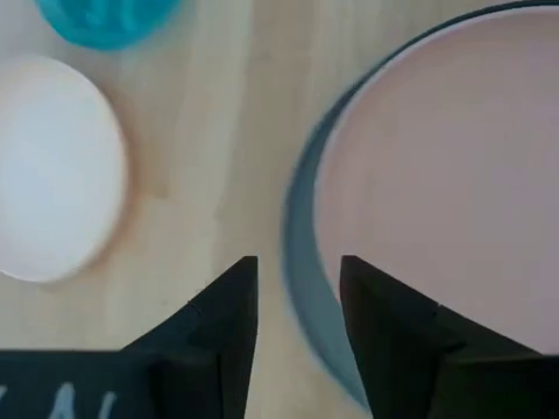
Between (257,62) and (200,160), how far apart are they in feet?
0.27

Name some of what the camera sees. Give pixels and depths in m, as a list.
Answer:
- round cream plastic plate [34, 169]: 0.323 m

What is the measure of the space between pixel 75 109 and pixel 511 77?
0.31m

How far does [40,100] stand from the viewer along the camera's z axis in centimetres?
31.9

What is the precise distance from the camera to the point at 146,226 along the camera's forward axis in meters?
0.30

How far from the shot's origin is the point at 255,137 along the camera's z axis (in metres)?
0.27

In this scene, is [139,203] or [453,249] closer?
[453,249]

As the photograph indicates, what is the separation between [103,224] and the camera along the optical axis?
307 millimetres

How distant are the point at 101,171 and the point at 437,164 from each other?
252 millimetres

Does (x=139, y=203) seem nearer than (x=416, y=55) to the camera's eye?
No

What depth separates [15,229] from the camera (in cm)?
33.0

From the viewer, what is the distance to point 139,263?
300 mm

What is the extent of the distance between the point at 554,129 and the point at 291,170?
0.491 ft

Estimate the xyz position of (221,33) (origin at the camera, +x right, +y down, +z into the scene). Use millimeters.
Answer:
(-43, -131, 278)

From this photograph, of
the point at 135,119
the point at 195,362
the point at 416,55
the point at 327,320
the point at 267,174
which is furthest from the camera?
the point at 135,119

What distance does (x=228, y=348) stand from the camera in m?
0.06

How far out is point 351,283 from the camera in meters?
0.10

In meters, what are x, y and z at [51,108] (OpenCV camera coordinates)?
(-0.196, -0.087, 0.316)
